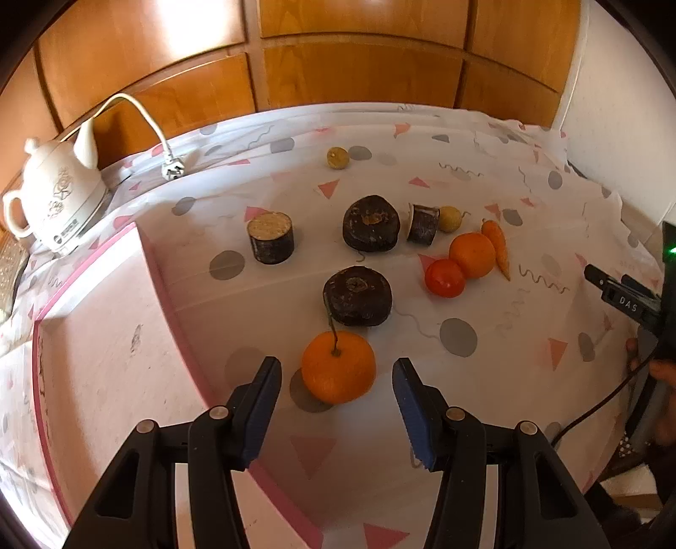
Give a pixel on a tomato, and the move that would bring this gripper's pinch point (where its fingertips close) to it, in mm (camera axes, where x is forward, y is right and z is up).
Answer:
(445,278), offset (40, 77, 46)

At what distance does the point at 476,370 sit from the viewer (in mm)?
151

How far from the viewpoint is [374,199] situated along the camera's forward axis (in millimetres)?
203

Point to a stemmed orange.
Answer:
[338, 366]

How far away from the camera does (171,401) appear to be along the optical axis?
135 millimetres

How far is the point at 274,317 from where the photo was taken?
172mm

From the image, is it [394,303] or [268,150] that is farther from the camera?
[268,150]

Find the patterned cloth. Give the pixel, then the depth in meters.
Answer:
(486,380), 0.146 meters

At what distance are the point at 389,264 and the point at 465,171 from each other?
218 mm

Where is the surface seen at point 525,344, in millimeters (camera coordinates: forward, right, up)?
(159, 147, -40)

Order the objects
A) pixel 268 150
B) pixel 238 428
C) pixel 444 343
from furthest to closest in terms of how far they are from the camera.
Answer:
pixel 268 150 → pixel 444 343 → pixel 238 428

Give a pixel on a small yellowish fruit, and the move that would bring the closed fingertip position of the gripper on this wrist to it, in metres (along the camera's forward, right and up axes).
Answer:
(450, 218), offset (0.082, 0.104, 0.103)

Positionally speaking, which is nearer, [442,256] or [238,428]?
[238,428]

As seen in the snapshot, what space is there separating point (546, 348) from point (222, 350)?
246 mm

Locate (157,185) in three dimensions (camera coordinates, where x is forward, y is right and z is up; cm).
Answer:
(27.6, -24.9, 15.1)

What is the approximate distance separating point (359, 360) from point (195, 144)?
409 mm

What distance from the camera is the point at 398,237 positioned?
0.708ft

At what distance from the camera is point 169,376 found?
0.144m

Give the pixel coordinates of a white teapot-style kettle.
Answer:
(55, 199)

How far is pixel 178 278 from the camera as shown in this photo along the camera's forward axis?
0.618ft

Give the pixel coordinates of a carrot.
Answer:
(497, 247)

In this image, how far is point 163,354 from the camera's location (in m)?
0.152

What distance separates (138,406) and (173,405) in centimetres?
3.4
